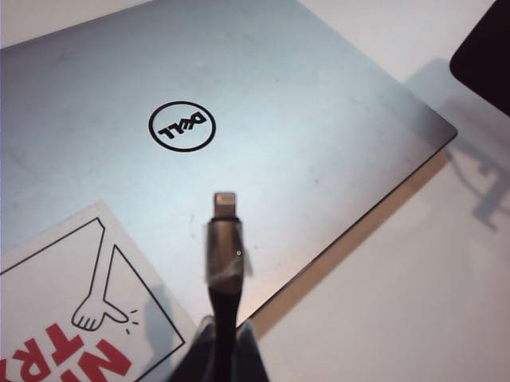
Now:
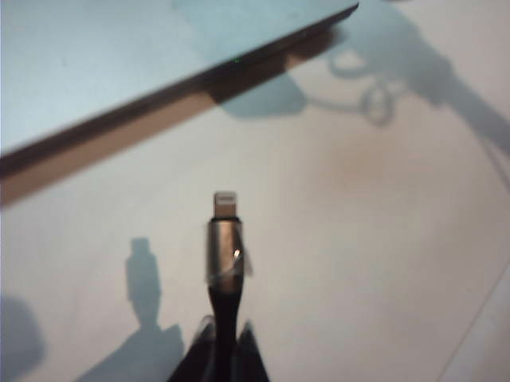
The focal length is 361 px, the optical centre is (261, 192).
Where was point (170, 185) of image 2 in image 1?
[336, 328]
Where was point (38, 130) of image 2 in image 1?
[250, 305]
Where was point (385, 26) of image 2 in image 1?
[482, 139]
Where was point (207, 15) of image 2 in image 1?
[339, 181]
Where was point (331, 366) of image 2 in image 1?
out of view
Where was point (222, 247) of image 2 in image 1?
moved
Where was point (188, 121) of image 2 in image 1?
[338, 268]
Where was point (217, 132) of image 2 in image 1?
[362, 273]
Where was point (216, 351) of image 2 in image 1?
on the gripper
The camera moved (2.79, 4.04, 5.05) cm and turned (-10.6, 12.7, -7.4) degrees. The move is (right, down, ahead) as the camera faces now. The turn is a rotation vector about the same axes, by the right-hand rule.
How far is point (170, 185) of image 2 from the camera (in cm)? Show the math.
Match in image 1: (336, 328)
Lens distortion: small
With the camera's turn undone = (336, 328) rotated by (10.6, -12.7, 7.4) degrees = (241, 257)
Parallax in y = 257 − 185 = 72 px
Pixels from centre = 257 − 192 = 65 px
Depth = (focal length × move down − pixels from centre × move ahead) / parallax = (361 × 4.04 − 65 × 5.05) / 72 = (1458.44 − 328.25) / 72 = 1130.19 / 72 = 15.7 cm
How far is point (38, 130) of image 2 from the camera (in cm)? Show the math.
Match in image 1: (250, 305)
Lens distortion: small
With the camera's turn undone = (250, 305) rotated by (10.6, -12.7, 7.4) degrees = (160, 230)
Parallax in x = 160 − 38 = 122 px
Pixels from centre = 160 − 261 = -101 px
Depth = (focal length × move right − pixels from centre × move ahead) / parallax = (361 × 2.79 − (-101) × 5.05) / 122 = (1007.19 − (-510.05)) / 122 = 1517.24 / 122 = 12.4 cm
